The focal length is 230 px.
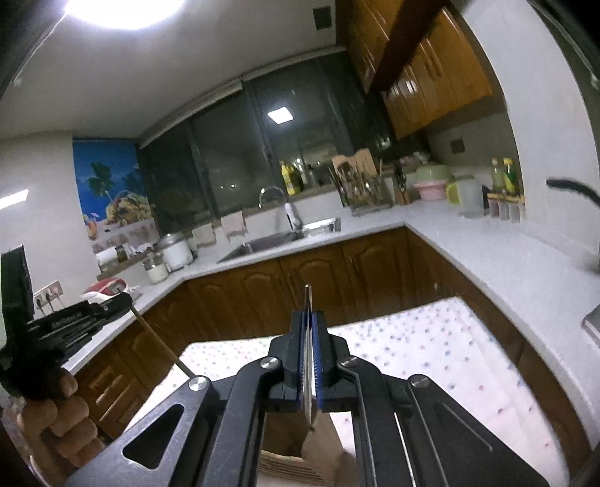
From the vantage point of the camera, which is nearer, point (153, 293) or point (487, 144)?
point (487, 144)

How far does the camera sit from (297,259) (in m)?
1.269

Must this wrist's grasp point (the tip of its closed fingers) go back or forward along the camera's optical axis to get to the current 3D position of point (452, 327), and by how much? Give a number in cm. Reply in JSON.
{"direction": "forward", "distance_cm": 26.3}

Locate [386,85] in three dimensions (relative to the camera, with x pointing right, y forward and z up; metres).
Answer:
(0.573, 1.224, 1.209)

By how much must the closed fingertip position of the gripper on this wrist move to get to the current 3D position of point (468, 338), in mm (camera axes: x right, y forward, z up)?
(312, 213, -120)

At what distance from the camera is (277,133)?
68.65 inches

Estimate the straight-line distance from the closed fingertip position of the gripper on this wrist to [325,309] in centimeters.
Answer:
125.4

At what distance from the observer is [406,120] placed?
3.877ft

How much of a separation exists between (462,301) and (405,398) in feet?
1.714

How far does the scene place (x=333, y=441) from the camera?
0.210 m

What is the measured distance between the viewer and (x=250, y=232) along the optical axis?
1843 millimetres

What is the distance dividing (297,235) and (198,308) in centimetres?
86.9

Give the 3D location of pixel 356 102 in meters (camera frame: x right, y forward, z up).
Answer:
(0.427, 1.557, 1.273)

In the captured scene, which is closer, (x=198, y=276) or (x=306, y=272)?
(x=306, y=272)

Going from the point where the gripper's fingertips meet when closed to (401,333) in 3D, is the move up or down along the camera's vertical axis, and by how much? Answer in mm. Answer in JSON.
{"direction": "down", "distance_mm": 128}

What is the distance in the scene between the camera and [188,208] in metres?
2.043

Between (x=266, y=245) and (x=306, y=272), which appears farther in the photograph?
(x=266, y=245)

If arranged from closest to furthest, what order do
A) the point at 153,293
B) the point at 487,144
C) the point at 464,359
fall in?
the point at 464,359
the point at 487,144
the point at 153,293

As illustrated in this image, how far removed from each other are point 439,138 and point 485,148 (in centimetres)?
57.8

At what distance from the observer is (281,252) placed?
126.1 cm

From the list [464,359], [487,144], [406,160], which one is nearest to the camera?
[464,359]

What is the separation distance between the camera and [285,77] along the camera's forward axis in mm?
1559

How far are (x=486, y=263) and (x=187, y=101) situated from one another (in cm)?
244.3

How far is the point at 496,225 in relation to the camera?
0.640m

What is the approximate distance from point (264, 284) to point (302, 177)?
881 millimetres

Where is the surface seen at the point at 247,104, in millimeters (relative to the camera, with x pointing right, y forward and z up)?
(-504, 1671, 1350)

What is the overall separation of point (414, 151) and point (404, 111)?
49.3cm
